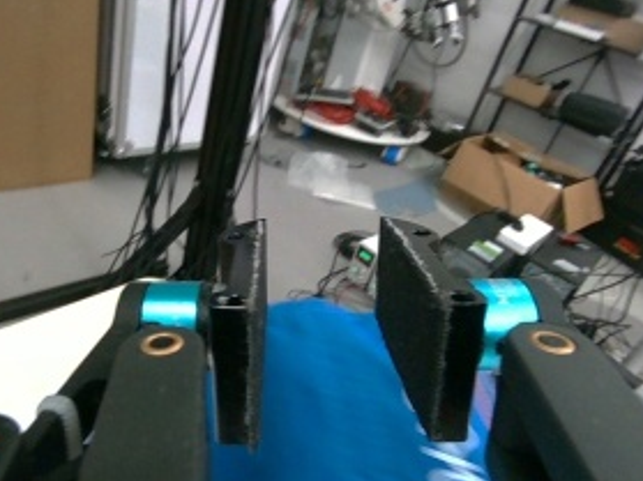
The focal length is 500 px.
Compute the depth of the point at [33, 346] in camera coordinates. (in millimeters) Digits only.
422
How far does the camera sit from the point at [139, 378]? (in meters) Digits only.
0.060
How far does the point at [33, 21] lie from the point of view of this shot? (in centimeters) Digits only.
139.0
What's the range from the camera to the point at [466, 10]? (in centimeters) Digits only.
273.3
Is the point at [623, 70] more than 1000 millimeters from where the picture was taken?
Yes.
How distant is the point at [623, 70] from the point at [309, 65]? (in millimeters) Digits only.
1575
